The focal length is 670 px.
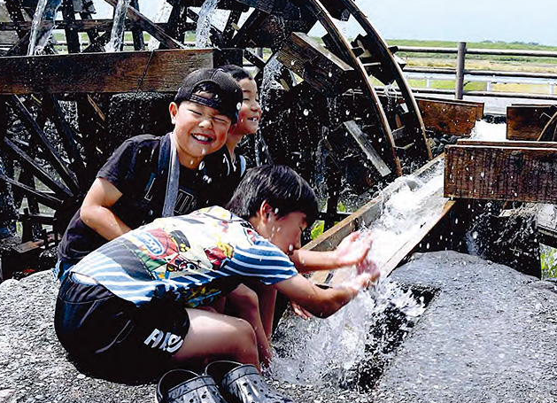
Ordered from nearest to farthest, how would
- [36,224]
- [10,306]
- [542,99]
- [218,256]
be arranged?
[218,256] < [10,306] < [36,224] < [542,99]

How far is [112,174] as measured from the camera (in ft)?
9.08

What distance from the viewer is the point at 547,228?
5737 millimetres

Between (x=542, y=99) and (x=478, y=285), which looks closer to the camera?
(x=478, y=285)

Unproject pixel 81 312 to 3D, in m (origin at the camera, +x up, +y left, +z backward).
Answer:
(-0.38, 0.68, -2.34)

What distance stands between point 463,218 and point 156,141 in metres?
2.43

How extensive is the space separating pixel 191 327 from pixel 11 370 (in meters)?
0.81

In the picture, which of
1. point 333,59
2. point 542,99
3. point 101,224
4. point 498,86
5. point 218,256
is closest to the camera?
point 218,256

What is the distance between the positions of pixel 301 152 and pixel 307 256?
5.09 metres

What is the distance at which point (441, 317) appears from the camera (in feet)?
9.99

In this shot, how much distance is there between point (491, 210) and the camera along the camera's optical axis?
5.10 metres

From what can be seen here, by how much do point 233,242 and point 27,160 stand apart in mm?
5370

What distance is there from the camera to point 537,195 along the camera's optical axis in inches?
139

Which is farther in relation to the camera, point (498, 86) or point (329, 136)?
point (498, 86)

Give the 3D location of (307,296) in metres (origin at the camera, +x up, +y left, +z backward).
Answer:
(-0.32, -0.10, -2.28)

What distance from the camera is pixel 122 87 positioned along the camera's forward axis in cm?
528

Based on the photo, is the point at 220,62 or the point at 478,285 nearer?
the point at 478,285

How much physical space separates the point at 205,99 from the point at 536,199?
6.11 feet

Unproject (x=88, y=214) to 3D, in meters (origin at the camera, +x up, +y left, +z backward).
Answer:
(-0.06, 0.78, -2.81)

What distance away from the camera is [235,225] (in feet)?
7.53

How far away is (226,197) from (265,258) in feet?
2.71

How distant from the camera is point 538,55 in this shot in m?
12.9

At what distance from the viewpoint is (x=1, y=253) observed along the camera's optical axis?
20.7 ft
